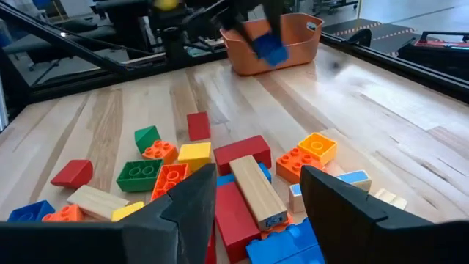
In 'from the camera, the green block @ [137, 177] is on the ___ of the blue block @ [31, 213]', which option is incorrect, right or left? left
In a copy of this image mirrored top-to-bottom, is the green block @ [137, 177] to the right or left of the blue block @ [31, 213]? right
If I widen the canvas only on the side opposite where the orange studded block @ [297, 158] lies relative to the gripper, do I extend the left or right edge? left
